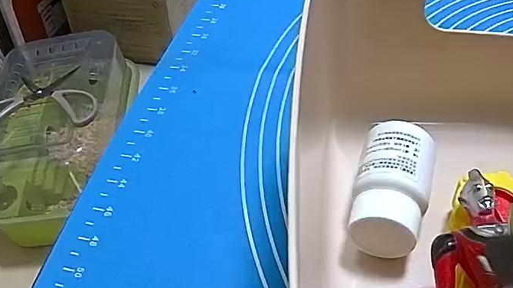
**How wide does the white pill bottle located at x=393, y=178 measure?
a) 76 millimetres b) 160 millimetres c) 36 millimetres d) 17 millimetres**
c

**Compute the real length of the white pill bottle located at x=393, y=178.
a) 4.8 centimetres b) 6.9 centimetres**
b

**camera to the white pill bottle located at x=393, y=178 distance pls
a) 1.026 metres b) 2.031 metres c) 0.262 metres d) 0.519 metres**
c

